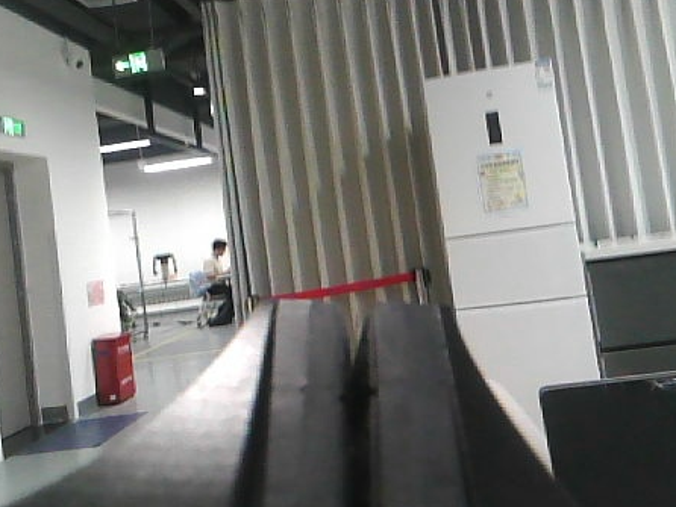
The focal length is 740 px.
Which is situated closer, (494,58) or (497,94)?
(497,94)

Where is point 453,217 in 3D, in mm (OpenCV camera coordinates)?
(538, -169, 3434)

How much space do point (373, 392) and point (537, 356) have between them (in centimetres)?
345.1

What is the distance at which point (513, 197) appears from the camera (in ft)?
11.080

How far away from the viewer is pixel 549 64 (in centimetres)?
331.4

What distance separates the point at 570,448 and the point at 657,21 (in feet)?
12.334

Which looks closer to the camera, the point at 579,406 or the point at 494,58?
the point at 579,406

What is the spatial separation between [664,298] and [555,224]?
2.057 feet

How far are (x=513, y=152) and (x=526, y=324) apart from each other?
30.99 inches

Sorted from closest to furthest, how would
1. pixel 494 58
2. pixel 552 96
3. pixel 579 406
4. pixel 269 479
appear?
pixel 269 479 → pixel 579 406 → pixel 552 96 → pixel 494 58

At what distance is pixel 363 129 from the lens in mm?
4239

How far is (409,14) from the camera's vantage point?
4161mm

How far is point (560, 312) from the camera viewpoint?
3.373 meters

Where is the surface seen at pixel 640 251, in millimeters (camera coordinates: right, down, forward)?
(1405, -8, 3451)

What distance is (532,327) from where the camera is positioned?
11.134ft

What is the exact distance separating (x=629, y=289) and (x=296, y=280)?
1829 millimetres

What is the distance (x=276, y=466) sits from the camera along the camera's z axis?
8.3 cm

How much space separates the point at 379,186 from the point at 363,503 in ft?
13.801

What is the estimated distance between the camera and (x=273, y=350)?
10.2 cm

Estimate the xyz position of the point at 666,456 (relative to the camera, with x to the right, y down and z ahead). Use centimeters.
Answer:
(35.3, 21.7, 81.9)

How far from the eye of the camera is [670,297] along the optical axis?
3442mm

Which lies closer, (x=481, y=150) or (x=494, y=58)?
(x=481, y=150)

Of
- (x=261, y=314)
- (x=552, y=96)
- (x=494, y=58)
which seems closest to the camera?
(x=261, y=314)
